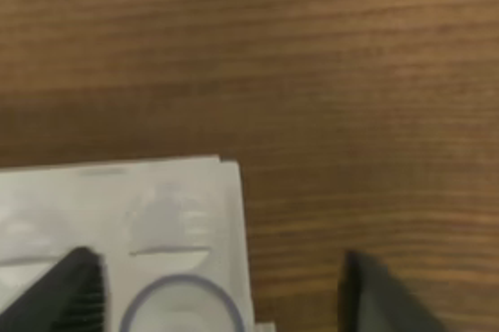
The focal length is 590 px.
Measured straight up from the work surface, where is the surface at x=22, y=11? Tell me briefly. It's 0.0 inches up.
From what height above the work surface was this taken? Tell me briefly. It's 8.5 inches up.
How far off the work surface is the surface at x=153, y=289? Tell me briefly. Its height is 3.6 inches.
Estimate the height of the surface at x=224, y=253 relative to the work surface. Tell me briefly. Its height is 3.6 inches.
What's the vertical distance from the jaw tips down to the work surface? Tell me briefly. The tips are 4.4 inches up.
